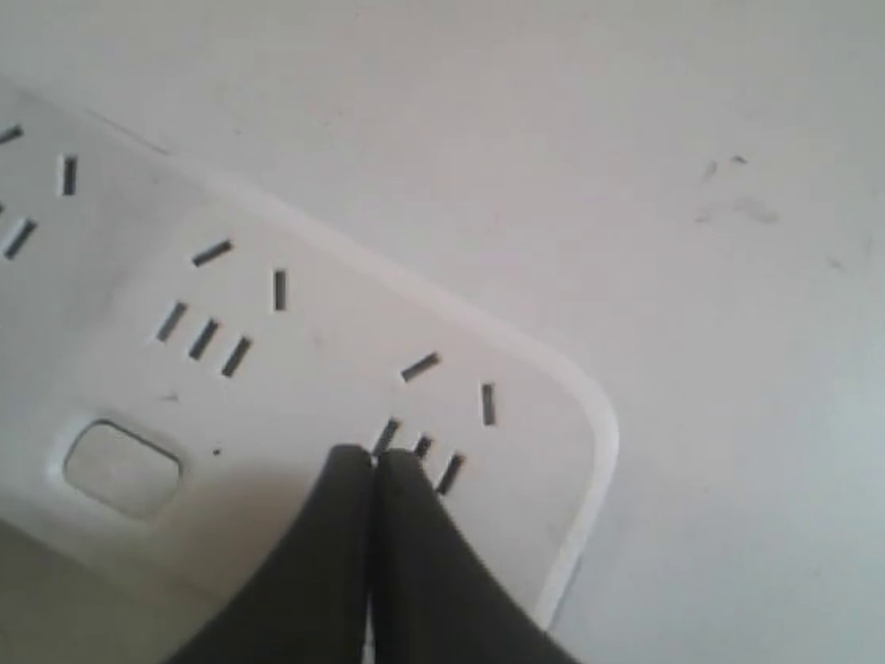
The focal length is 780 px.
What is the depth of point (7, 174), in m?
0.142
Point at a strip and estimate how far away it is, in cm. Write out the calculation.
Location: (193, 302)
Edges: (96, 569), (269, 199)
Size in the image = sqrt((269 - 96)^2 + (569 - 199)^2) = 408 px
Actual size: about 7.2 cm
Depth = focal length * actual size / size in the image = 780 * 7.2 / 408 = 13.8 cm
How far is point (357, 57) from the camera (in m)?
0.161
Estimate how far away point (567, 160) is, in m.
0.159
